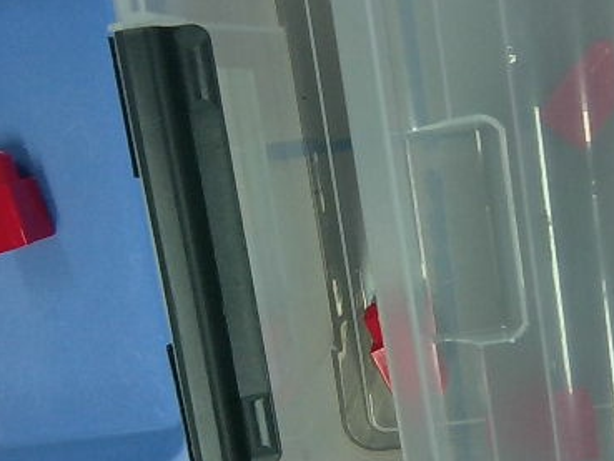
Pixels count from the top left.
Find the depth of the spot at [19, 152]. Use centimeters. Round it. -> 47
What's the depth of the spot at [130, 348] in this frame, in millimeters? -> 485
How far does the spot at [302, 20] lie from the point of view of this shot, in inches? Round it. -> 17
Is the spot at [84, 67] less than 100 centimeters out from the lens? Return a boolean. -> true
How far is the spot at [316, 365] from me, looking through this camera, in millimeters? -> 459
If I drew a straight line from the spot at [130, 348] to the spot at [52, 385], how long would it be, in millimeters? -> 56
